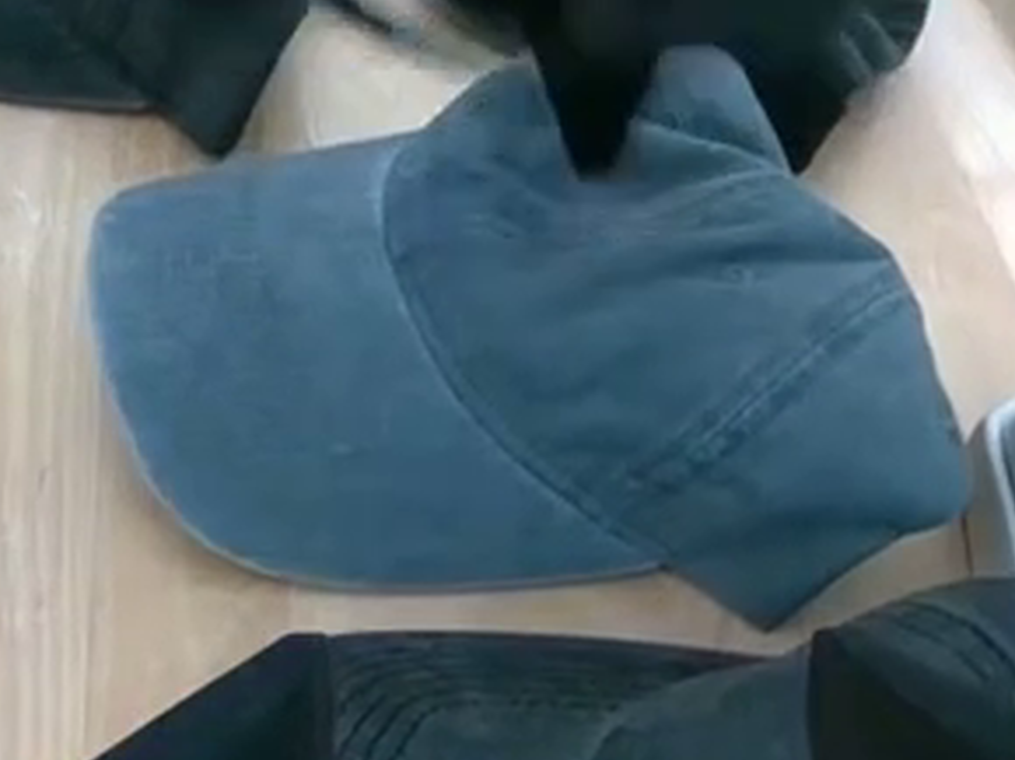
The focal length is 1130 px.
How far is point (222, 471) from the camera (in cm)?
26.7
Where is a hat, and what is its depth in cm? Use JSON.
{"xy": [491, 372], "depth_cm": 25.2}
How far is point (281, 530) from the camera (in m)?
0.271
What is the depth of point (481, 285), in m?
0.253
